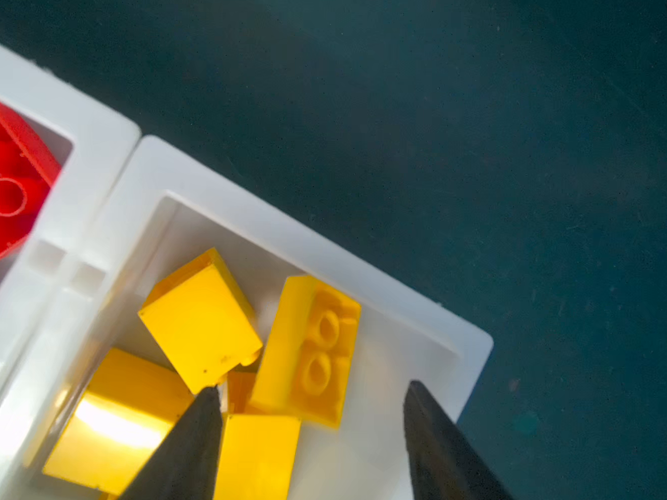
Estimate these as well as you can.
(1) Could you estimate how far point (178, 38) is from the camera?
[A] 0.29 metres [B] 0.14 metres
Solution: B
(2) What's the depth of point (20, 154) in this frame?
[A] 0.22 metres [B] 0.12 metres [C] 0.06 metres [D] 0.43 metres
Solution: B
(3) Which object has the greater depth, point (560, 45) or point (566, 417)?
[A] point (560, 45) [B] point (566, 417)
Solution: B
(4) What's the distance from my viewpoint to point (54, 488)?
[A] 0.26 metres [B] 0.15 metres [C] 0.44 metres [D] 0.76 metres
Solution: B
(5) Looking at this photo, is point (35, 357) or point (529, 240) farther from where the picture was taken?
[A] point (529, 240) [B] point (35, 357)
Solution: A
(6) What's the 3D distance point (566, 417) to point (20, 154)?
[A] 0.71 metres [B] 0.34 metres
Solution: B
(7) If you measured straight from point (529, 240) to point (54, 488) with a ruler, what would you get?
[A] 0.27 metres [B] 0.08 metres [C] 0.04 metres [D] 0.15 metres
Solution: A
